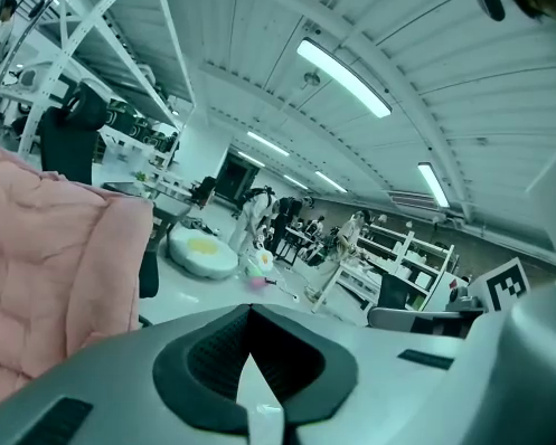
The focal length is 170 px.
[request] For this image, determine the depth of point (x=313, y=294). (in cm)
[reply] 263.6cm
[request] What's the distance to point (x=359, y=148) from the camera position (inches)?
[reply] 129.3in
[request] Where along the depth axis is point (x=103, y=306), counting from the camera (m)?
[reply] 0.190m
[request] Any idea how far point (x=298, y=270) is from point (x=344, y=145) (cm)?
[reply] 293.1cm
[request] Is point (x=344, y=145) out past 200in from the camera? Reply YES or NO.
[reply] NO
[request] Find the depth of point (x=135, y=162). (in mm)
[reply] 1493mm
